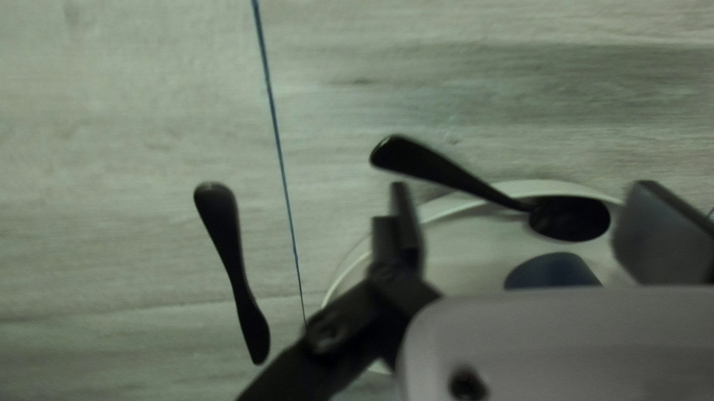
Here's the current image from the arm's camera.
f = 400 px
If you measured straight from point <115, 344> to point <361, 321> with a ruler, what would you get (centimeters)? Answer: About 31.3 centimeters
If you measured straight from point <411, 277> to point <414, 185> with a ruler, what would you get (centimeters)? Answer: About 13.7 centimeters
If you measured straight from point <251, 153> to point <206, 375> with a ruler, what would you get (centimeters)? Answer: About 28.5 centimeters
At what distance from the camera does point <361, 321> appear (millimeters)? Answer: About 103 millimeters
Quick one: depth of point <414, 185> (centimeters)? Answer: About 24.0 centimeters
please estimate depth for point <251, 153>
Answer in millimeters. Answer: About 208 millimeters
